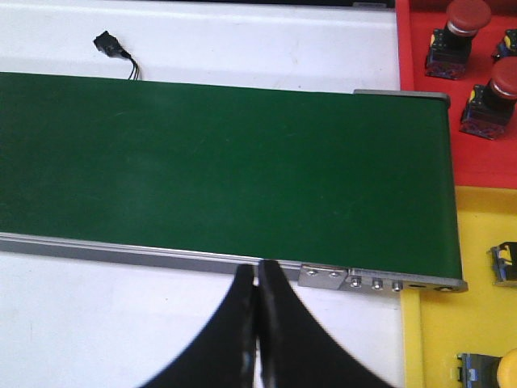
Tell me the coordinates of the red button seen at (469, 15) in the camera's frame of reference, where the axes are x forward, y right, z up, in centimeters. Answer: 35.7, 19.0, 15.0
